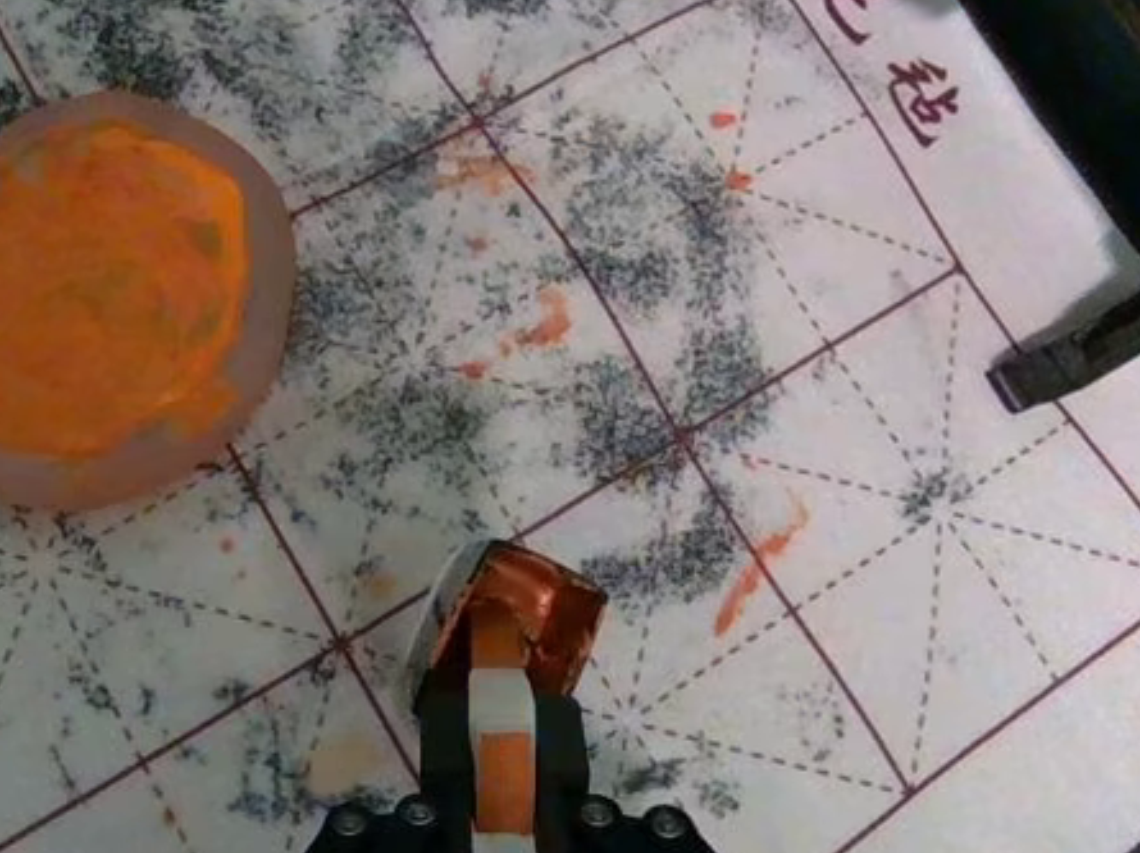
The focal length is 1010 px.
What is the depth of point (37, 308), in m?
0.231
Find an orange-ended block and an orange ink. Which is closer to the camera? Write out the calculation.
Orange-ended block: at (505, 785), depth ≈ 14.5 cm
Orange ink: at (62, 313), depth ≈ 23.1 cm
Comparison: 14.5 < 23.1
Closer: orange-ended block
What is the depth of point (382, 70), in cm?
27.3
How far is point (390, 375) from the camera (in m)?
0.249
